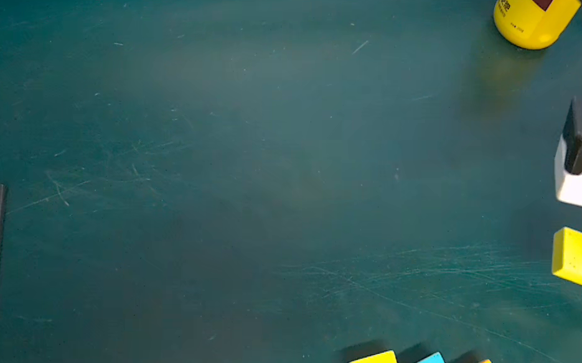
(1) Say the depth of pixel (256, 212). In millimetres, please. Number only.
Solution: 303
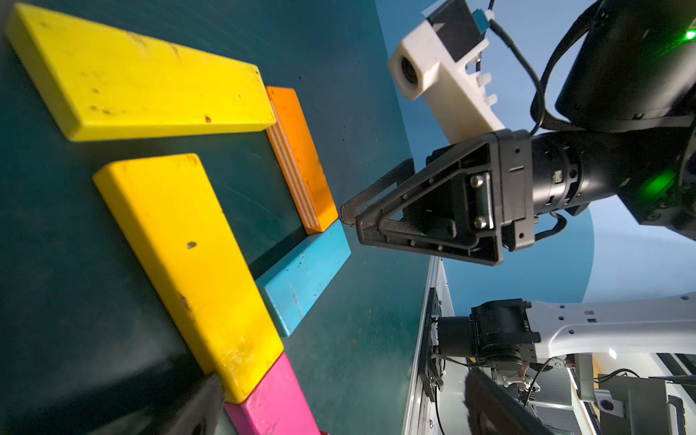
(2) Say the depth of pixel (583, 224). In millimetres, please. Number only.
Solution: 517
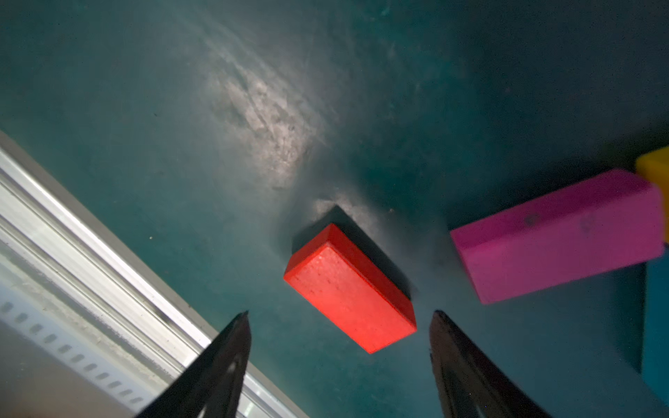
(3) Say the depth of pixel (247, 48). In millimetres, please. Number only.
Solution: 84
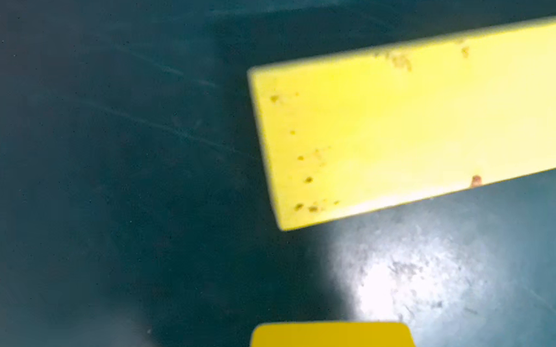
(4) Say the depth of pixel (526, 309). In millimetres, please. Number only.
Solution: 114
